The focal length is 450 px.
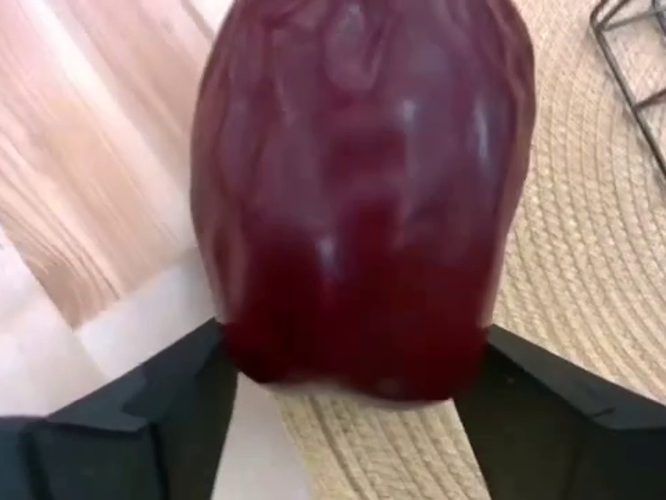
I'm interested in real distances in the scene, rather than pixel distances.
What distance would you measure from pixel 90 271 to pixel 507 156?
104 mm

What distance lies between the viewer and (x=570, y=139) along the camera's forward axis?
15.2cm

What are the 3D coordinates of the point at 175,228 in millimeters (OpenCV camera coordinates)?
(-44, -6, 123)

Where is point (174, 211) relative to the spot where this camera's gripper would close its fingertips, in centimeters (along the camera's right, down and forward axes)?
(-4.7, -3.0, 1.4)

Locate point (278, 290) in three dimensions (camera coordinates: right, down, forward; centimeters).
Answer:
(-0.9, 0.6, 6.9)

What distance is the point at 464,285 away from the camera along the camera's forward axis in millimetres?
71

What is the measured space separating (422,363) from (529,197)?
0.309 feet

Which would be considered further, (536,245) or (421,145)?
(536,245)

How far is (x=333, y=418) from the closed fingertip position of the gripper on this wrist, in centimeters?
3.0

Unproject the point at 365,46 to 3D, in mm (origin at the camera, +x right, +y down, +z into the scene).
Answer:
(5, -30, 68)

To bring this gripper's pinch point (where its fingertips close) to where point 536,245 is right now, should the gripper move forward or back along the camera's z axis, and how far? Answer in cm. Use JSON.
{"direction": "forward", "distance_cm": 3.4}

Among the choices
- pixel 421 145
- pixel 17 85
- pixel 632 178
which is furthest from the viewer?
pixel 632 178

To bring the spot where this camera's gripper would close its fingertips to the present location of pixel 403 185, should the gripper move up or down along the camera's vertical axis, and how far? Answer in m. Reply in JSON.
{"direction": "up", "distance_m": 0.028}

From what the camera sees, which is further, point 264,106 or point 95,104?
point 95,104

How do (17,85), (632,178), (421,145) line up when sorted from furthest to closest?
(632,178), (17,85), (421,145)

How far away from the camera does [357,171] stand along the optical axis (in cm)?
6.6

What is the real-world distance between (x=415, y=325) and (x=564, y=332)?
3.62 inches

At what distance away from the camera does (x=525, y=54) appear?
0.263 feet

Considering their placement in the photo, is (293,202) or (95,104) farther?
(95,104)

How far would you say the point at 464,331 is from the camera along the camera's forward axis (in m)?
0.074

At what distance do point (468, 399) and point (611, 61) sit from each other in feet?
0.442

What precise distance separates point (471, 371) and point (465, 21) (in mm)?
58

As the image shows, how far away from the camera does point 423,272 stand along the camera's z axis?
0.223 ft

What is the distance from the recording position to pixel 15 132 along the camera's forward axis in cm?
11.8

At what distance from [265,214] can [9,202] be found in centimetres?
9.1

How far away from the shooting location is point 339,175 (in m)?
0.066

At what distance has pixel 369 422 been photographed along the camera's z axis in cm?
12.5
